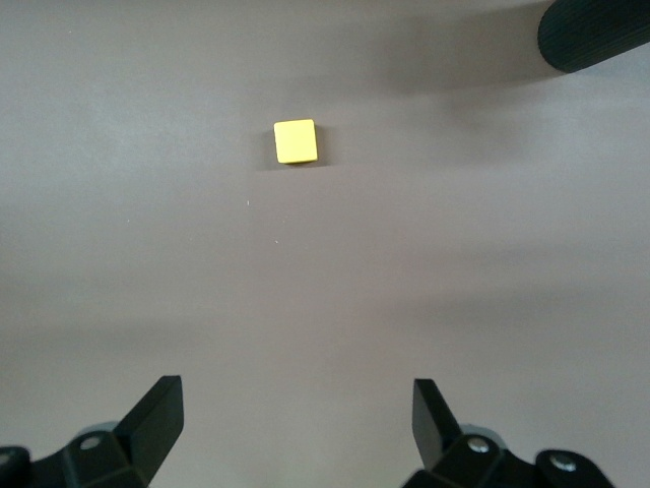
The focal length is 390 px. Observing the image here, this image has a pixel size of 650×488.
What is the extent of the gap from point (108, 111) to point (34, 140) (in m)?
0.113

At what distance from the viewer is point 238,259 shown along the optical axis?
567 millimetres

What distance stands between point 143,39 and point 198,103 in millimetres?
106

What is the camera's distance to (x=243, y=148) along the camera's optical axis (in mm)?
539

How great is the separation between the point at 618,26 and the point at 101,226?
65.9 centimetres

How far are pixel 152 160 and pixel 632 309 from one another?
73.1 cm

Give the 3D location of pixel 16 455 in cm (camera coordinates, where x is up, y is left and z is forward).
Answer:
(-6.6, 9.7, 12.2)

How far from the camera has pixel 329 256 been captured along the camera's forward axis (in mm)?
567

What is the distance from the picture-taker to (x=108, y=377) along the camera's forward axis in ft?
1.965

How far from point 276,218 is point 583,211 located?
0.437 meters

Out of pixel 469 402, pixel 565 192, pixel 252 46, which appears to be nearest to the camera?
pixel 252 46

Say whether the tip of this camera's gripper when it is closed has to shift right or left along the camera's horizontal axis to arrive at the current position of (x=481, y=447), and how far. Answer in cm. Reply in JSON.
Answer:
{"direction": "right", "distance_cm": 5.1}

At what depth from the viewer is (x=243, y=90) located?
0.526m

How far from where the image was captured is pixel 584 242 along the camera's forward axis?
0.565 meters

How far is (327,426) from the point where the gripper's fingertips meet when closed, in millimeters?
504

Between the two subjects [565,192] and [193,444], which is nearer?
[565,192]

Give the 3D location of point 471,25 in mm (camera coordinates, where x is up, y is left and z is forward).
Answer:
(289, -190, 512)

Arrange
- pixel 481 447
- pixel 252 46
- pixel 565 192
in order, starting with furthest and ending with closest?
pixel 565 192 > pixel 252 46 > pixel 481 447

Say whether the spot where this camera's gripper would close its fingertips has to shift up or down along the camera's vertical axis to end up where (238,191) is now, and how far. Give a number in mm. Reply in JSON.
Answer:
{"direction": "up", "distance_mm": 135}

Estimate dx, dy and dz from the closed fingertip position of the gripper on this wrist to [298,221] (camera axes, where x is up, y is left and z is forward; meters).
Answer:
(0.094, 0.031, 0.394)

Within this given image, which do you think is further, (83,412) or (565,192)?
(83,412)

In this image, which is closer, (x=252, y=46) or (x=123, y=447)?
(x=123, y=447)

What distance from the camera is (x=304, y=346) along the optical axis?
59.1 centimetres

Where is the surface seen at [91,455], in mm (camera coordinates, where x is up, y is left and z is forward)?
(-54, 61, 100)

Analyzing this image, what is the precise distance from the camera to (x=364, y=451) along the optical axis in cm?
62.3

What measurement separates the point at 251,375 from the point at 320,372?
0.106 m

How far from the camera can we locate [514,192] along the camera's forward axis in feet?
1.808
